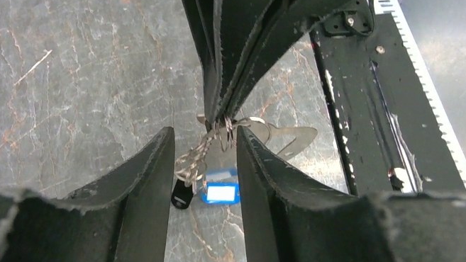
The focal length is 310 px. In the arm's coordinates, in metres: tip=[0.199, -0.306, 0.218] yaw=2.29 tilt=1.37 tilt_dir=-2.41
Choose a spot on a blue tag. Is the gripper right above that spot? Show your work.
Blue tag: at (221, 193)
Spot straight below the gripper: (224, 197)
Gap right in the picture: about -0.002 m
Gap up in the picture: about 0.003 m
Picture right, in the arm's axes = (cos(yaw), sin(yaw)) = (cos(2.29), sin(2.29)) = (-0.659, 0.752)
Picture up, in the arm's axes = (-sin(yaw), cos(yaw)) = (-0.752, -0.659)
Move = gap right * picture right + gap up * picture up = -0.002 * (-0.659, 0.752) + 0.003 * (-0.752, -0.659) = (-0.001, -0.003) m
Goal = tip + move = (0.199, -0.306) + (-0.001, -0.003) = (0.198, -0.309) m
Distance to move = sqrt((-0.001)^2 + (-0.003)^2) = 0.003 m
Lined up (within 0.02 m)? 0.003 < 0.02, so yes
